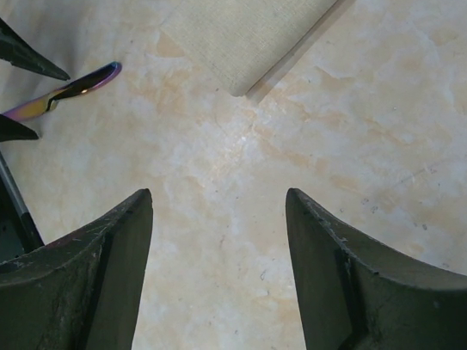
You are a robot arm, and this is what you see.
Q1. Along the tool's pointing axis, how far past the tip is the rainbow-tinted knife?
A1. Approximately 203 mm.

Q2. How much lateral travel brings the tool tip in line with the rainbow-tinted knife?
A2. Left: 132 mm.

